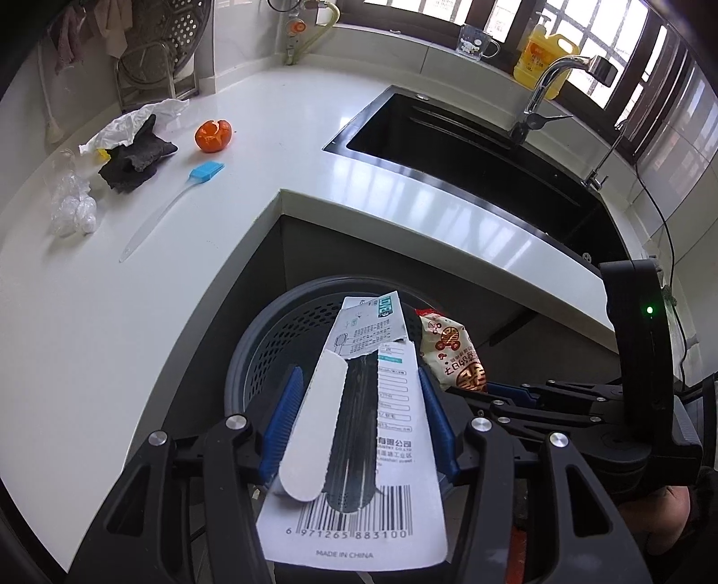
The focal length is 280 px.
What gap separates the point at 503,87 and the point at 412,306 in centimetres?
66.8

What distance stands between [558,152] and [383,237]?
69.6cm

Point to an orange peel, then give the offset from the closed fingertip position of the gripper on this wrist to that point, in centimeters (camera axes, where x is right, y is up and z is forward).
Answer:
(213, 135), offset (-17.8, 23.8, 12.7)

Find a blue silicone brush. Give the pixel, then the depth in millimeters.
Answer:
[207,172], 252 millimeters

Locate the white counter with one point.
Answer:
(112, 315)

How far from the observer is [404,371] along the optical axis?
0.396 ft

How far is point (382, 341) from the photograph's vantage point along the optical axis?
0.481 ft

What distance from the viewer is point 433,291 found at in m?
0.356

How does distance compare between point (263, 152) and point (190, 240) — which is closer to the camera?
point (190, 240)

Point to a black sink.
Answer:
[471,166]

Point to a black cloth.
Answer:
(135, 162)

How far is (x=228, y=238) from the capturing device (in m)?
0.220

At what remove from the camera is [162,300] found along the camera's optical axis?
7.07 inches

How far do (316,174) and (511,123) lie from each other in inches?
24.84

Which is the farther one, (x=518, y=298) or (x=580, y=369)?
(x=580, y=369)

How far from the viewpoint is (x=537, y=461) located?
0.061 m

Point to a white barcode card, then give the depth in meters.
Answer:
(400, 449), 0.081 meters

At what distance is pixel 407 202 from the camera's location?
11.14 inches

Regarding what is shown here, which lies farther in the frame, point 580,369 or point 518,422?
point 580,369

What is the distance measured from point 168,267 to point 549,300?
0.397m

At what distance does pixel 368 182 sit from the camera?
28.9 centimetres

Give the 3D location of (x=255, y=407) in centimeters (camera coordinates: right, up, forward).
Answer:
(-3.5, -3.6, 8.3)

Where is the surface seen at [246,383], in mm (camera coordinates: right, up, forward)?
(-108, -79, 238)
